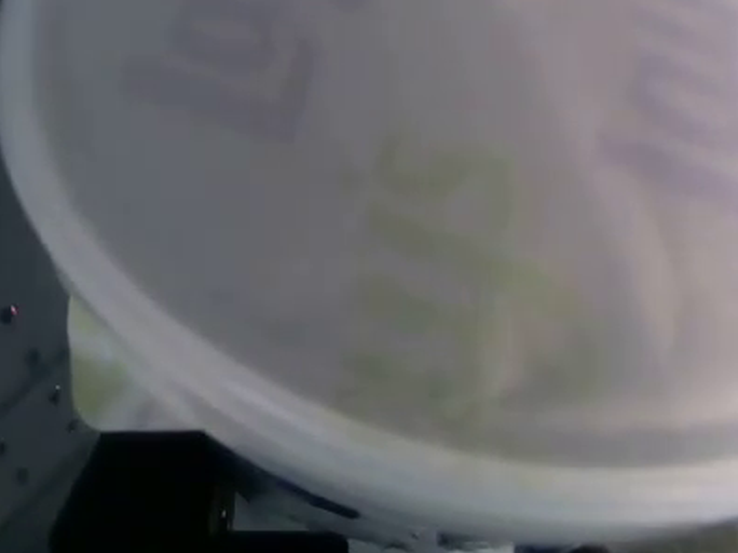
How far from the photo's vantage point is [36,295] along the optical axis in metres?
0.193

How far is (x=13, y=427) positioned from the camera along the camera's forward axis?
0.698 feet

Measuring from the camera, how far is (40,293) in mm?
195

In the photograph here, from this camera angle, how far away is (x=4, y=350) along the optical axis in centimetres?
19.1

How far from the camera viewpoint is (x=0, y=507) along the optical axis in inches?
8.85

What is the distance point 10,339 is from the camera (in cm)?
19.1

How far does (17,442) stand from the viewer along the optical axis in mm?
217

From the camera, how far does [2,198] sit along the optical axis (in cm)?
16.5

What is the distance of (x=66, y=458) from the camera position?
9.89 inches
